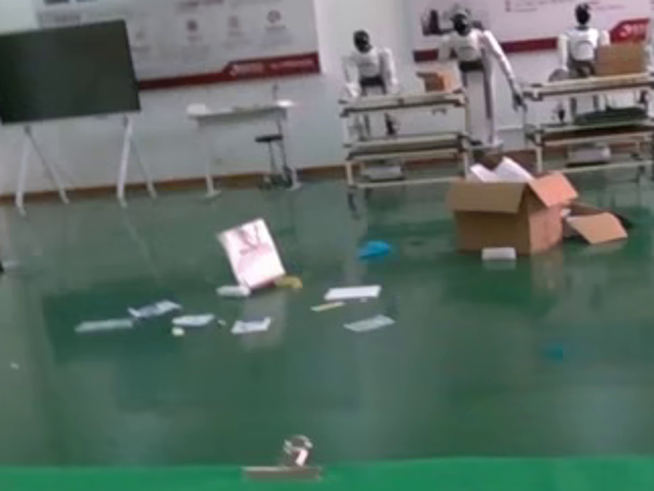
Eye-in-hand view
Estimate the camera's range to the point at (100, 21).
767.1 cm

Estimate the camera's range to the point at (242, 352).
340.4 cm

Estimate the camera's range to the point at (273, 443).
250.7 cm

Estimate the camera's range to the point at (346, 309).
382.4 cm

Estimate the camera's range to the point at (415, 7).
712.7 cm

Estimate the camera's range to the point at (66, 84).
769.9 cm

